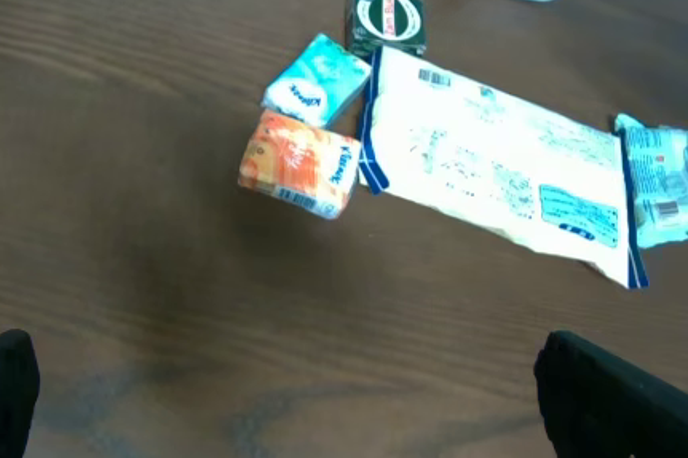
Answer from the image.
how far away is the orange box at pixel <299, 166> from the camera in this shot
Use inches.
13.6 in.

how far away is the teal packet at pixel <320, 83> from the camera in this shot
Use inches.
14.7 in.

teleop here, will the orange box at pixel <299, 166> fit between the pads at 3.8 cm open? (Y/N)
N.

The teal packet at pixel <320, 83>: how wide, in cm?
4.9 cm.

